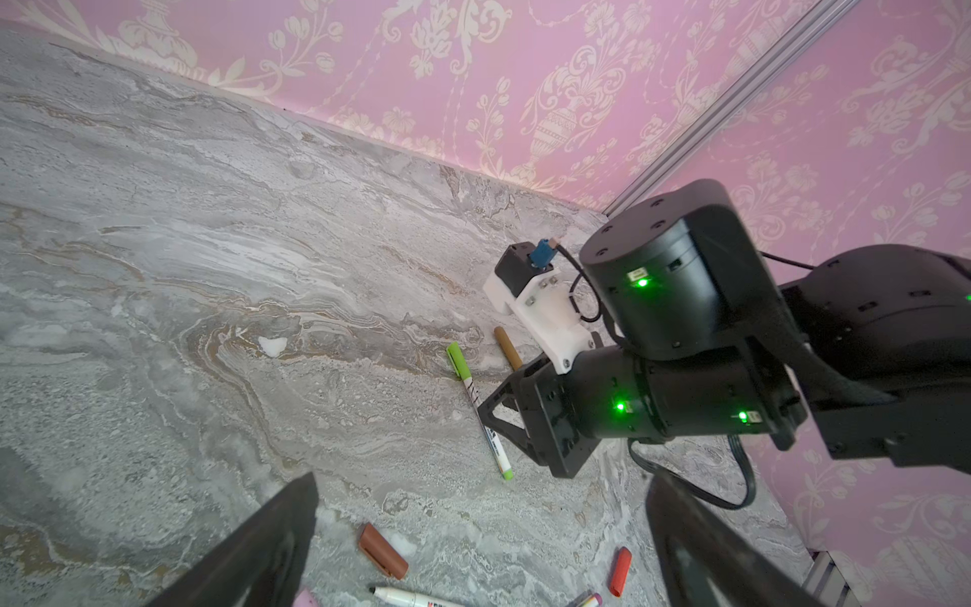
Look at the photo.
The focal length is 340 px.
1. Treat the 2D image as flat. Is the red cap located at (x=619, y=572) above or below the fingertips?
Below
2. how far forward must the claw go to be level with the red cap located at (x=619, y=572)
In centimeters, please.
12.3 cm
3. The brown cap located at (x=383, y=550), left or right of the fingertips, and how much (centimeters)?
Left 7.0 cm
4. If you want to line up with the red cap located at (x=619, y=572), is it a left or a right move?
Right
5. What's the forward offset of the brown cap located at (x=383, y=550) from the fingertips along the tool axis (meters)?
0.079 m
